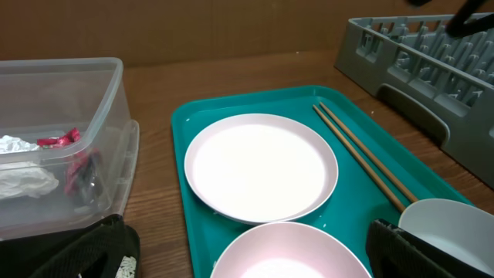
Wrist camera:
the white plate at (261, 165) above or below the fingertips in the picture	above
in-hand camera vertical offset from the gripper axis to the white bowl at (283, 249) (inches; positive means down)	+4.2
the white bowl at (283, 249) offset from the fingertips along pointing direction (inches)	3.2
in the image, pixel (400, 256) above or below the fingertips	below
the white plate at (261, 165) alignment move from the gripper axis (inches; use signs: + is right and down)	+0.7, +3.9
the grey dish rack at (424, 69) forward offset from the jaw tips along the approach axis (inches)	13.0
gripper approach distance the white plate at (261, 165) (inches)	8.0
